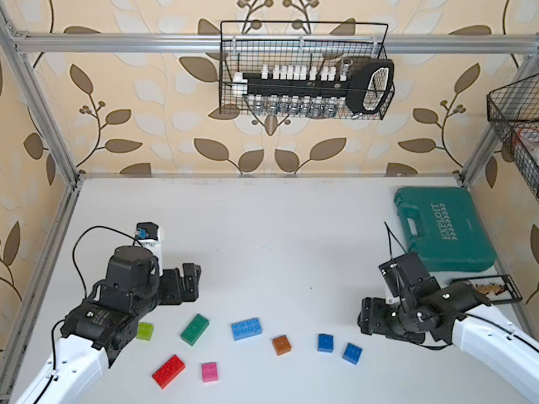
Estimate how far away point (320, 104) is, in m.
0.882
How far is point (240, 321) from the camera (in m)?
0.931
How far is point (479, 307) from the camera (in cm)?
56.8
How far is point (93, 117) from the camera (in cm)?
111.3
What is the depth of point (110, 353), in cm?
54.5
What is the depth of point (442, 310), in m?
0.573
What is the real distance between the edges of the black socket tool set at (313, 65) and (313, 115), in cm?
10.7
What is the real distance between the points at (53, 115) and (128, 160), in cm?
22.9
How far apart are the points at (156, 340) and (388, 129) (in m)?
0.811
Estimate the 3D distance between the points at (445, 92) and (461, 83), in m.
0.040
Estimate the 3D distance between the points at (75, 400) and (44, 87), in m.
0.827
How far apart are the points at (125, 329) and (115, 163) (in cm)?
77.4
